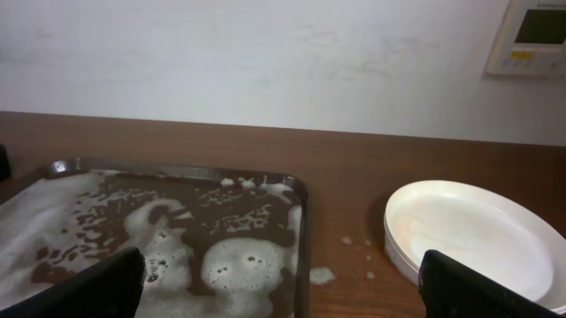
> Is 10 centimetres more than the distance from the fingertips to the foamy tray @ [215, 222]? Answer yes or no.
No
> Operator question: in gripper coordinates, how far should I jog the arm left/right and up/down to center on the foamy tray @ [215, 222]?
8.2 centimetres to the left / 15.0 centimetres down
